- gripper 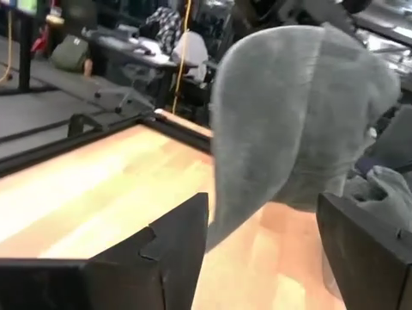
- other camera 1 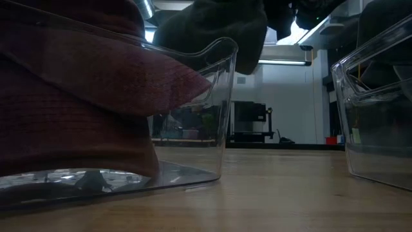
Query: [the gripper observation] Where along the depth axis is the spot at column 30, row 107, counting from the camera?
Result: 289.3 centimetres
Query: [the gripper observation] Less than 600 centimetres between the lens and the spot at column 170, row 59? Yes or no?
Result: yes
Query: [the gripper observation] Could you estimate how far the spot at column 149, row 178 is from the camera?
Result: 57.5 centimetres
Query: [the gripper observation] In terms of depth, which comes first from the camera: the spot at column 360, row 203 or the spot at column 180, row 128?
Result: the spot at column 360, row 203
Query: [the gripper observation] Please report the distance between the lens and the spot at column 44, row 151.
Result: 52.0 centimetres
